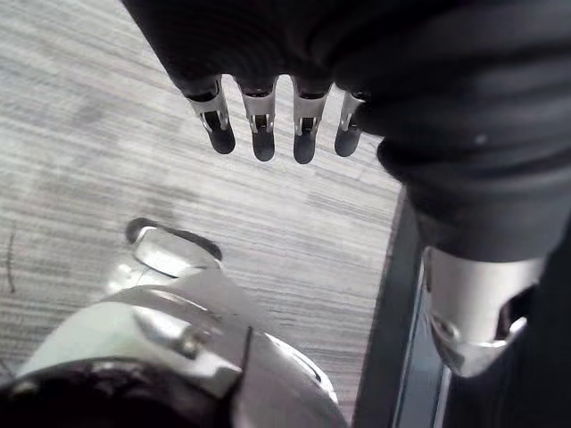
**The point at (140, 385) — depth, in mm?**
I'd estimate 115 mm.

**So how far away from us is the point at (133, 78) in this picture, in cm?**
I'd say 51 cm.

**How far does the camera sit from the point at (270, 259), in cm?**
Roughly 62 cm from the viewpoint.

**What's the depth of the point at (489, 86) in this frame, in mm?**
Estimated at 44 mm.

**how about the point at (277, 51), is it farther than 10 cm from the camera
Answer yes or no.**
No.

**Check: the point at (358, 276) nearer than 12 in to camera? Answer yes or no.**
No.

